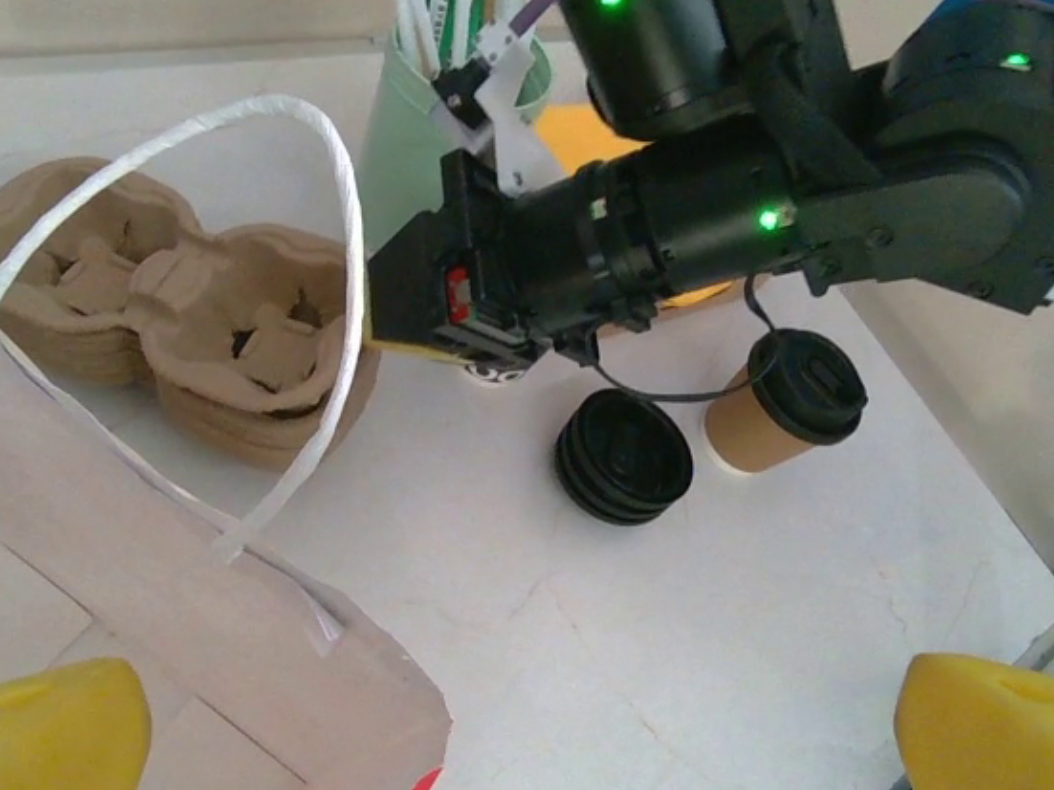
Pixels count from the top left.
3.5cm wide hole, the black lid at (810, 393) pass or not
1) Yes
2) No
2
